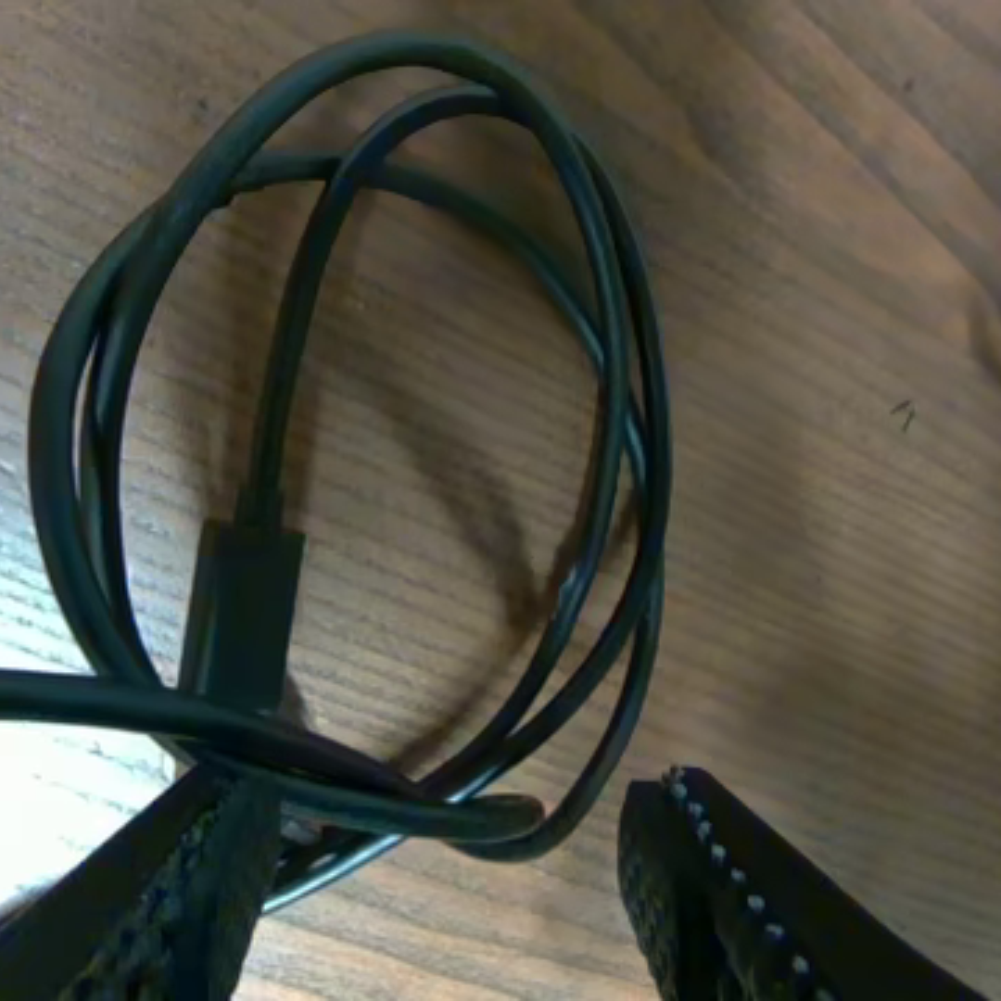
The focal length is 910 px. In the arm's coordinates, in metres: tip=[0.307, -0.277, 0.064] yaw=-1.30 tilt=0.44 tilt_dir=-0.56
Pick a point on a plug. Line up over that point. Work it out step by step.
Plug: pixel (248, 590)
Going straight down, the gripper lands at: (311, 623)
Offset right in the picture ≈ -0.012 m
Offset up in the picture ≈ 0.010 m
Picture right, in the arm's axes = (cos(yaw), sin(yaw)) = (cos(-1.30), sin(-1.30)) = (0.267, -0.964)
Picture up, in the arm's axes = (-sin(yaw), cos(yaw)) = (0.964, 0.267)
Move = offset right × picture right + offset up × picture up = -0.012 × (0.267, -0.964) + 0.010 × (0.964, 0.267) = (0.006, 0.014) m
Goal = tip + move = (0.307, -0.277) + (0.006, 0.014) = (0.313, -0.263) m
Length of the move = √(0.006² + 0.014²) = 0.015 m
Lined up before moving (within 0.02 m)? 0.015 < 0.02, so yes
